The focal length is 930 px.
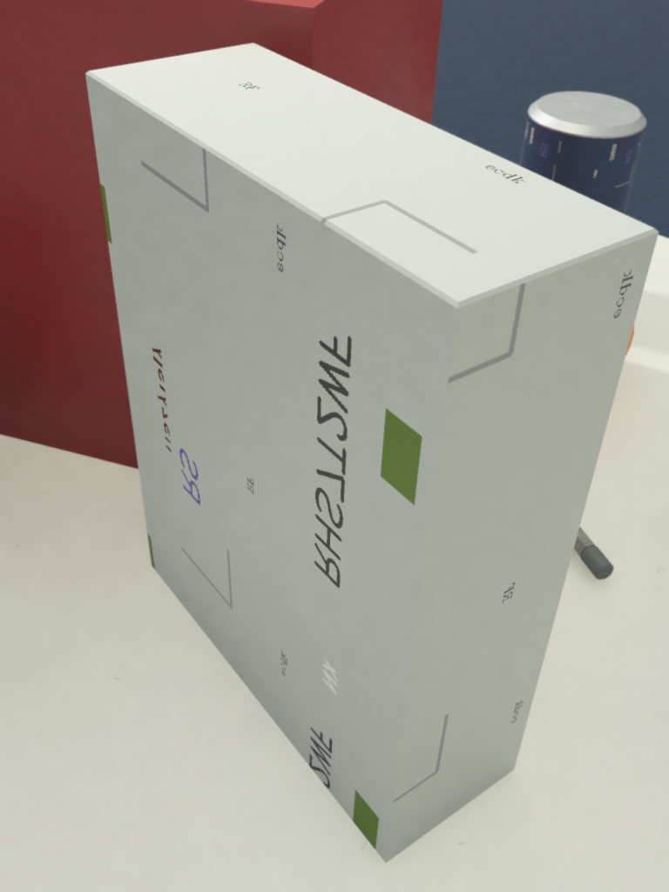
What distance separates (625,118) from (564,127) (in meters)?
0.037

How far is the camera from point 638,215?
2181 millimetres

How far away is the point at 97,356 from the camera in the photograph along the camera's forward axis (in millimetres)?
419

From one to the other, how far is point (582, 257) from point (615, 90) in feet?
9.961

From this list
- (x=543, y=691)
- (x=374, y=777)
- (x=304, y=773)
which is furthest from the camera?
(x=543, y=691)

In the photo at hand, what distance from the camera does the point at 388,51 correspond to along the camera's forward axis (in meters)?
0.396

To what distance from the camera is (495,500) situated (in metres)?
0.220

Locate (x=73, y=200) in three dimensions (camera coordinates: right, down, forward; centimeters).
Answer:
(-10.5, -9.9, 37.3)

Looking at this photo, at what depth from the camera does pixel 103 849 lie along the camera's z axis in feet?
1.000

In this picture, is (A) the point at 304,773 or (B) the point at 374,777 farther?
(A) the point at 304,773

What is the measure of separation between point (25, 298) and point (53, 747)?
0.639ft

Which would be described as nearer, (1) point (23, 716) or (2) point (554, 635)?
(1) point (23, 716)

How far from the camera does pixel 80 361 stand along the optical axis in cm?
42.5

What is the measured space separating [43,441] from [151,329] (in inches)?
7.34

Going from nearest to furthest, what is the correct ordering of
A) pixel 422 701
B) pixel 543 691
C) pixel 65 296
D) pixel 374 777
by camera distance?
pixel 422 701 < pixel 374 777 < pixel 543 691 < pixel 65 296

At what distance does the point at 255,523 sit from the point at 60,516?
0.562 feet

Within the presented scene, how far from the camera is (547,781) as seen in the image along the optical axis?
0.329 metres

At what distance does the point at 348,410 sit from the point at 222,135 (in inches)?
3.13

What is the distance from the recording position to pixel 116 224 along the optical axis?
29.6cm

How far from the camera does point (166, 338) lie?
29.6 centimetres

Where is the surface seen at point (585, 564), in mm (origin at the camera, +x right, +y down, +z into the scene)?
(111, 52, 409)

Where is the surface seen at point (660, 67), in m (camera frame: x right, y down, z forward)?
(1.094, -1.270, 3.105)
